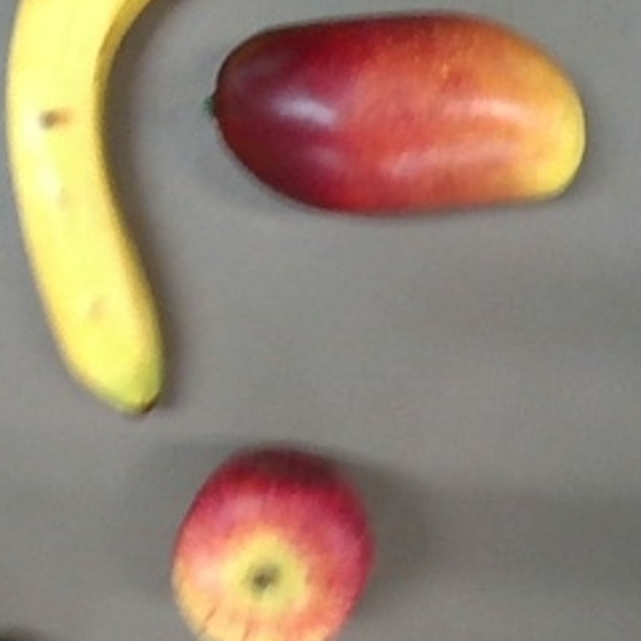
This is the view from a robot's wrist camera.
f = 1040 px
Q: Seen from the camera, does reaching the red-and-yellow mango-like fruit seen at (396, 113) from its left put the hand between the apple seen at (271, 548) and the red-and-yellow mango-like fruit seen at (396, 113)?
[A] no
[B] yes
A: [B] yes
Q: Of the two ends of the x-interval covering the apple and the red-and-yellow mango-like fruit seen at (396, 113), which, left or right, is set by the apple?
[A] left
[B] right
A: [A] left
Q: Which is safer from a crop that removes the top part of the photo, the red-and-yellow mango-like fruit seen at (396, 113) or the apple?
[A] the red-and-yellow mango-like fruit
[B] the apple
A: [B] the apple
